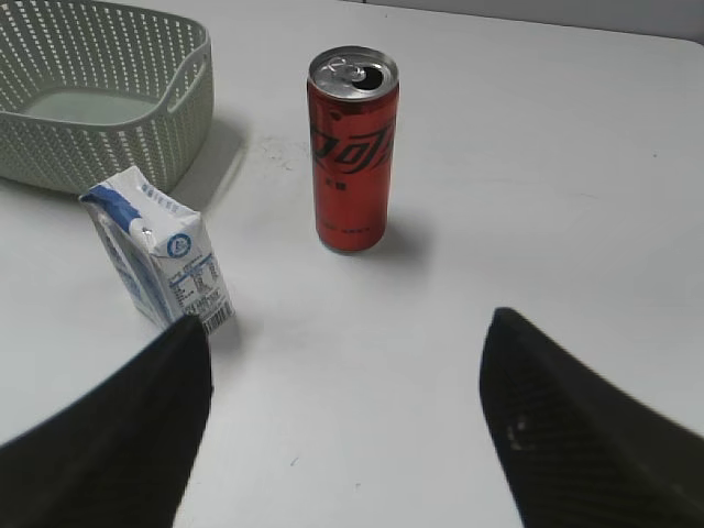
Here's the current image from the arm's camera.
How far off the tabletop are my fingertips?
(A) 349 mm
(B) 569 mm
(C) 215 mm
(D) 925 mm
(C)
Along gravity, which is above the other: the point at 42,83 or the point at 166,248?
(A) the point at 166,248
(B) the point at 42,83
(A)
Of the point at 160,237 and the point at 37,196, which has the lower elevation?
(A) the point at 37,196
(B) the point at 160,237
(A)
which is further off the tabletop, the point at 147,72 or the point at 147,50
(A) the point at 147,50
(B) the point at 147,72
(A)
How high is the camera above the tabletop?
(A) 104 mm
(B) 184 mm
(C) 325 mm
(C)
